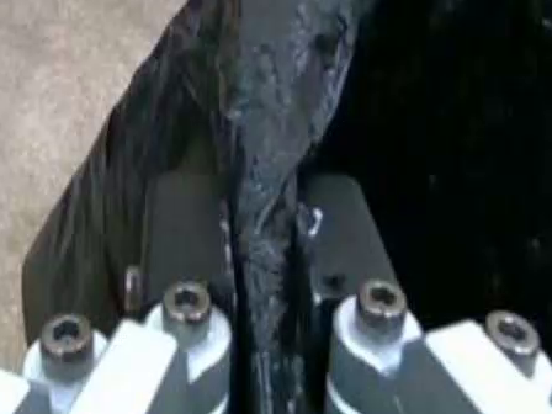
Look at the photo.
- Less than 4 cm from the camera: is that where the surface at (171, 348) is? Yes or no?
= No.
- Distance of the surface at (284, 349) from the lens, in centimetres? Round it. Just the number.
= 11
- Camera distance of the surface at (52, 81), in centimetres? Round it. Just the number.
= 60
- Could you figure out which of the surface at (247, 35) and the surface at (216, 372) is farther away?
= surface at (247, 35)
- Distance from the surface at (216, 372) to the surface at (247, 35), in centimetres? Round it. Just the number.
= 6
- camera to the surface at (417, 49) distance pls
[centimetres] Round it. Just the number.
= 23
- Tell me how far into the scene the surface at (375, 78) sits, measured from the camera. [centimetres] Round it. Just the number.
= 23
